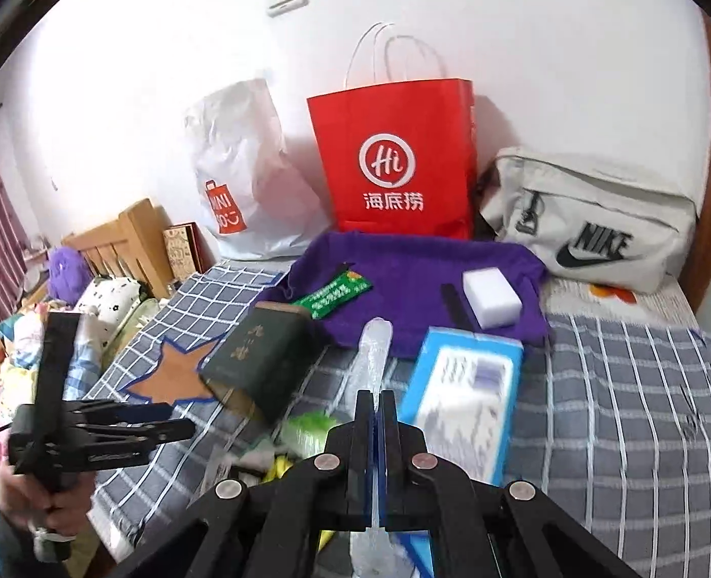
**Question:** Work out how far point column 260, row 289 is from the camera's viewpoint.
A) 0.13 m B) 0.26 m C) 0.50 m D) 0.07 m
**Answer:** C

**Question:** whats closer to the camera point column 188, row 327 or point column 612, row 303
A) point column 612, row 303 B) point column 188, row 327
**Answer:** A

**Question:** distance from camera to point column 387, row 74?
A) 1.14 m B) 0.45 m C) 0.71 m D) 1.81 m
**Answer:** B

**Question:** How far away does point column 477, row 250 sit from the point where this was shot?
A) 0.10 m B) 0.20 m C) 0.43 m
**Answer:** C

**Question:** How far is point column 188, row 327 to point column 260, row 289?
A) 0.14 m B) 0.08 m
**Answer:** A

